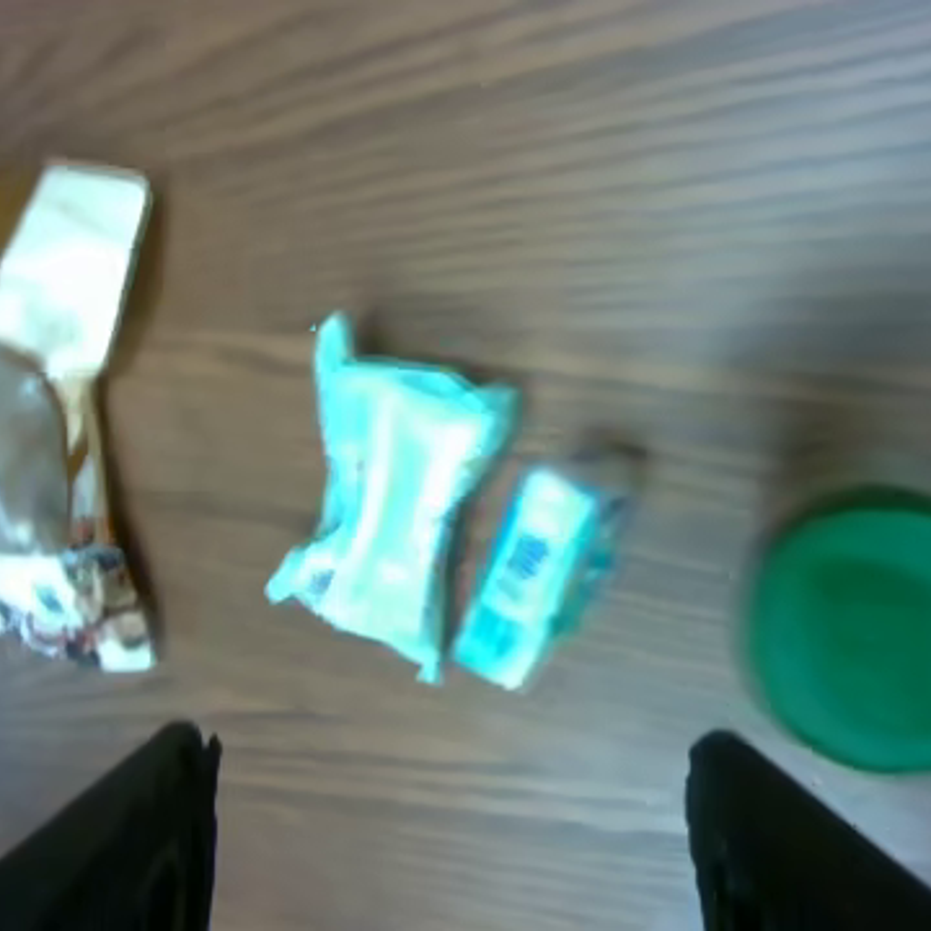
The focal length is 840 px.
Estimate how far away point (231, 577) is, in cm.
36.9
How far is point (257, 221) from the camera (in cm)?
33.0
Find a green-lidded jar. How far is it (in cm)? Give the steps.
Position in the image: (898, 642)
Endpoints: (897, 487), (897, 771)
Apparent size = 771 - 487 = 284 px
Real size: about 6.7 cm
Distance from the camera = focal length * real size / apparent size = 840 * 6.7 / 284 = 19.8 cm
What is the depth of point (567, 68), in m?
0.274
